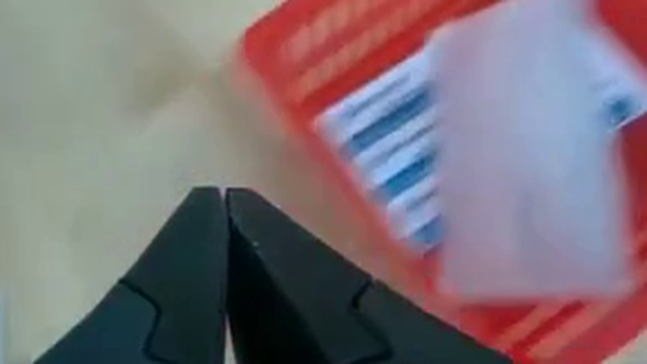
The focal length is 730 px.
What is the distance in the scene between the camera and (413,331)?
71mm

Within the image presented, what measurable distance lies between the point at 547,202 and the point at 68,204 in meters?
0.15

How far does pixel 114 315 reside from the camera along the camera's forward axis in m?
0.07

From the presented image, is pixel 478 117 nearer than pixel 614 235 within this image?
No

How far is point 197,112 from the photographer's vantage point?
0.25m

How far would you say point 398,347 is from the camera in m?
0.07

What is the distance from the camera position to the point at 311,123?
0.19 meters

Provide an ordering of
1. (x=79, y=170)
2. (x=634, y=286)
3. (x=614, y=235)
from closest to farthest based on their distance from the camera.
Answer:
(x=634, y=286)
(x=614, y=235)
(x=79, y=170)

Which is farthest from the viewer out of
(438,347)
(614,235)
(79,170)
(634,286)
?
(79,170)

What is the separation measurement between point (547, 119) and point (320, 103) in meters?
0.07

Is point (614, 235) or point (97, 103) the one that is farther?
point (97, 103)

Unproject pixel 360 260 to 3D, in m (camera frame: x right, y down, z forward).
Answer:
(0.010, 0.024, 0.239)

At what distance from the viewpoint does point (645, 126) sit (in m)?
0.25

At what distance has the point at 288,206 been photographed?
0.24 metres

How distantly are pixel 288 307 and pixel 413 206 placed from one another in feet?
0.54

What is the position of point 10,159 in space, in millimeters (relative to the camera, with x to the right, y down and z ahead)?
(-111, -7, 244)

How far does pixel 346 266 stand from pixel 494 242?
6.12 inches

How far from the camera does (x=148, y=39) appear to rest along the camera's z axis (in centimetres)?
25.6

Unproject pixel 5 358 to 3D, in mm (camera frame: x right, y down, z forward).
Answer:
(-103, 58, 227)

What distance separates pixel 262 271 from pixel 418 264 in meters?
0.11

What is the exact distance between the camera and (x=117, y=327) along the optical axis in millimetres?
65

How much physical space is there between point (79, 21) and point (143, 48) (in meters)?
0.03

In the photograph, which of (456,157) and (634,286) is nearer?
(634,286)
